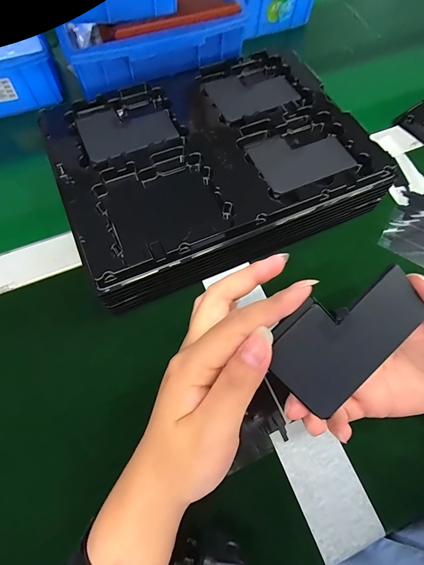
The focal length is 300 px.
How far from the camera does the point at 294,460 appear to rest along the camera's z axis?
23.9cm

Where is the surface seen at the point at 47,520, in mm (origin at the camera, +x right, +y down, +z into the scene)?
(-187, 272, 344)

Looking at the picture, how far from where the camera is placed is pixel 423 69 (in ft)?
1.89

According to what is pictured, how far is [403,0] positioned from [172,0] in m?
0.53

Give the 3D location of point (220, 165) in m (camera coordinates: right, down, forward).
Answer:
(0.007, -0.107, 0.275)

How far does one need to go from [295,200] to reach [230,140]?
3.41 inches

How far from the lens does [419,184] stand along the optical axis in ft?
1.13

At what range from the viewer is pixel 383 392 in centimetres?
20.9

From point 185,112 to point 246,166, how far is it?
9.2 cm

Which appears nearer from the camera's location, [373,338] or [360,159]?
[373,338]

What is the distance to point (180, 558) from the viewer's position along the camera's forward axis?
7.40 inches

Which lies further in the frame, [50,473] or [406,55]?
[406,55]

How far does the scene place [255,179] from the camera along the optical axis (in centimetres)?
26.8

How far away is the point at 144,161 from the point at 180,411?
0.22 m

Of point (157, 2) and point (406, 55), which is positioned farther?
point (406, 55)

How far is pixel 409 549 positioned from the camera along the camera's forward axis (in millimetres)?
203

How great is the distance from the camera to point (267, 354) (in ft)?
0.48

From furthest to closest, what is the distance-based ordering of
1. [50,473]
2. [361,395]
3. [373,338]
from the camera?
[50,473] > [361,395] > [373,338]

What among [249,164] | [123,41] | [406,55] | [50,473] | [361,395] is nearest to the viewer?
[361,395]

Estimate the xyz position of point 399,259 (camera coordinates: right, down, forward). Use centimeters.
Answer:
(19.5, -2.4, 31.3)

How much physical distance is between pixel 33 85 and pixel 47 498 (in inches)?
19.21

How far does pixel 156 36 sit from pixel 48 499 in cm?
53.2

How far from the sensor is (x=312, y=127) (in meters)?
0.32
